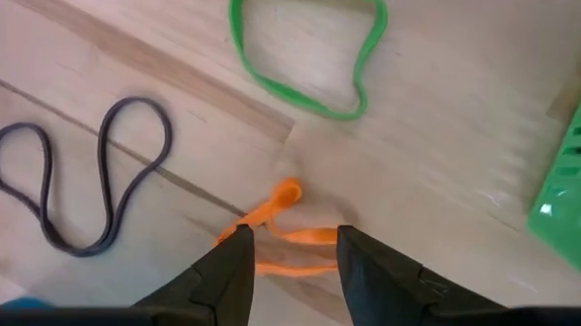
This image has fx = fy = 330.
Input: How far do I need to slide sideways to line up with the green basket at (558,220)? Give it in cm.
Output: right by 8.2
